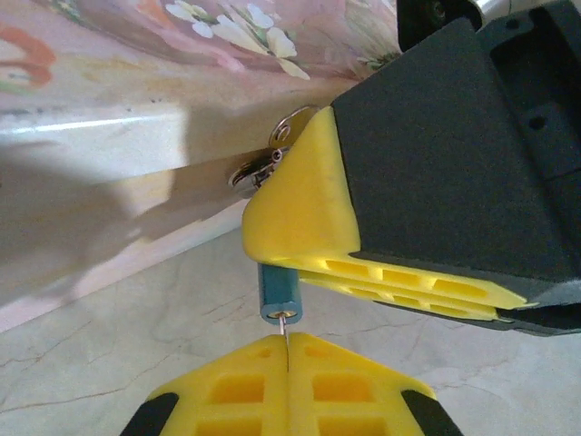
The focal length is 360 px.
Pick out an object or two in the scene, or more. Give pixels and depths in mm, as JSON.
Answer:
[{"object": "tiny teal padlock", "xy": [277, 291], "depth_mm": 91}, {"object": "key", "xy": [283, 326], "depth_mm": 97}, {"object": "pink printed tin", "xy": [136, 154], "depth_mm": 65}]

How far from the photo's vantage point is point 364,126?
0.07 metres

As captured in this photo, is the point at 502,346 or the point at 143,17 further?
the point at 502,346

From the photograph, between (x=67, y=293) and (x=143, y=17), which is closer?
(x=143, y=17)

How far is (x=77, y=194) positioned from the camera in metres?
0.07

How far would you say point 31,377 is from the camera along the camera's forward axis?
0.323ft

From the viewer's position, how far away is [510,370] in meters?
0.21

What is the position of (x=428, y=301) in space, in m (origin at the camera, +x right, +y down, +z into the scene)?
(0.036, 0.020, 0.088)

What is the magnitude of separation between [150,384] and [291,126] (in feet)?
0.30

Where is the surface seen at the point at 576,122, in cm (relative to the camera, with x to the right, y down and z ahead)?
(5.5, -1.8, 6.7)

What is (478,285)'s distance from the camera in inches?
2.40

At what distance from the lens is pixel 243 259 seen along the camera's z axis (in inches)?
6.18

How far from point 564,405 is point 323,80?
25.7cm

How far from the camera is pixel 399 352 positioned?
0.17 m

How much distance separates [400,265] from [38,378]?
0.10 metres

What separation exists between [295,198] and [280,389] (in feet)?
0.12

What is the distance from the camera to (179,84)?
0.07 m

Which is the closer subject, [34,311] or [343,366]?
[343,366]
